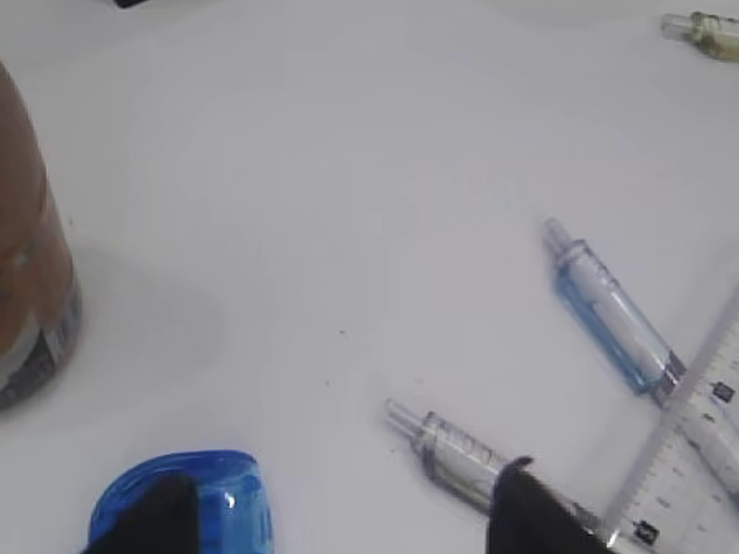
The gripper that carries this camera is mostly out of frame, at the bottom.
Estimate the left/right move needed to align the gripper with the blue pencil sharpener at 235,510. Measure in metres. 0.025 m to the left
What is the projected distance from the fingertips to the blue pencil sharpener at 235,510 along the approach direction? Measure in metres. About 0.059 m
